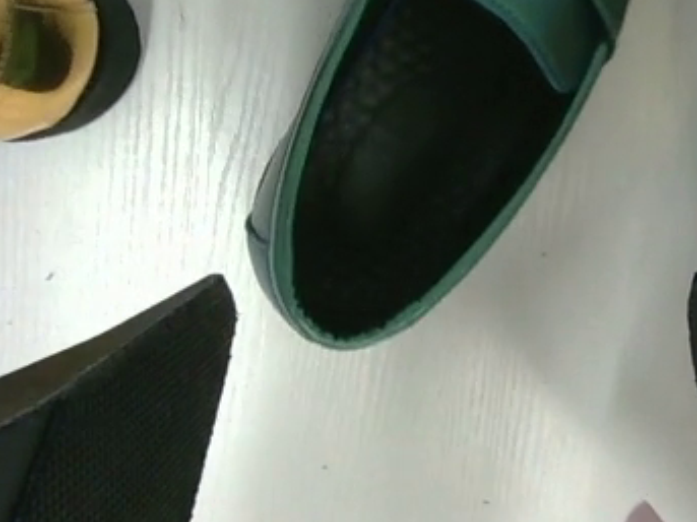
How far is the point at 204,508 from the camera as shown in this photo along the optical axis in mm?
375

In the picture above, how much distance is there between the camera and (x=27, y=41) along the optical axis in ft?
0.772

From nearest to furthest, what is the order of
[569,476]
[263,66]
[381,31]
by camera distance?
[381,31] → [263,66] → [569,476]

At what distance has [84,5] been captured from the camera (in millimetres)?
263

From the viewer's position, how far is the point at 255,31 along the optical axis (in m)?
0.313

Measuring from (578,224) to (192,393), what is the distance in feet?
0.799

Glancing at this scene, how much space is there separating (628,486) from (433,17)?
0.845ft

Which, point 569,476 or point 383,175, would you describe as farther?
point 569,476

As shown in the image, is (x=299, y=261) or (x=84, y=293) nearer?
(x=299, y=261)

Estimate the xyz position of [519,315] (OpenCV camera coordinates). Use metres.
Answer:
(0.076, 0.024, 0.352)

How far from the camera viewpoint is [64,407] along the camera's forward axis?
3.74 inches

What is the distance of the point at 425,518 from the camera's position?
0.381 metres

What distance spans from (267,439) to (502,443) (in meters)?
0.106

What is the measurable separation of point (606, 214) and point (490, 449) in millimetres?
121

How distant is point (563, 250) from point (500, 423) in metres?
0.086

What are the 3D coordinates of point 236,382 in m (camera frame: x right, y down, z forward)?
(-0.047, 0.052, 0.357)

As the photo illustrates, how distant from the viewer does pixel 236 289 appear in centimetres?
34.4

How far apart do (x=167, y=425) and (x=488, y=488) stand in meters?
0.282

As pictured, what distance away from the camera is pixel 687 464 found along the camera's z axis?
37.9 centimetres

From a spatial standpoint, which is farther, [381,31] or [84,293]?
[84,293]

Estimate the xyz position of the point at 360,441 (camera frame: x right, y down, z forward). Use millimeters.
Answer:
(6, 80, 368)

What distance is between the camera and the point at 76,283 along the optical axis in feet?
1.122

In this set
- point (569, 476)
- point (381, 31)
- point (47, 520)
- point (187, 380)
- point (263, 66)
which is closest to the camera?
point (47, 520)
